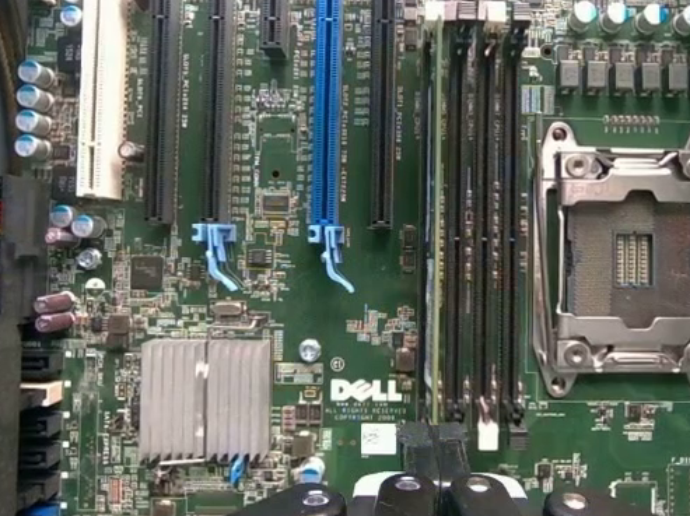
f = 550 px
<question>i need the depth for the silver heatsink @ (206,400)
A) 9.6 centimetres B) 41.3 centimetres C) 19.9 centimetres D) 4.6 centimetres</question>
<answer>C</answer>
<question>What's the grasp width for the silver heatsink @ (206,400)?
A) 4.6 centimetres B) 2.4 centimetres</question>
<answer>A</answer>
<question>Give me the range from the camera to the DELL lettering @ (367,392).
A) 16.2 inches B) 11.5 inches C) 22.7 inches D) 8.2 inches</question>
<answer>D</answer>
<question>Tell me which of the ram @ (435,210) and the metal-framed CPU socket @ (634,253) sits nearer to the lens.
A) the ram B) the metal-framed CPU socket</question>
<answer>A</answer>
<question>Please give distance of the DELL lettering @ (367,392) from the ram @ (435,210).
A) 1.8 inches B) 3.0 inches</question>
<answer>B</answer>
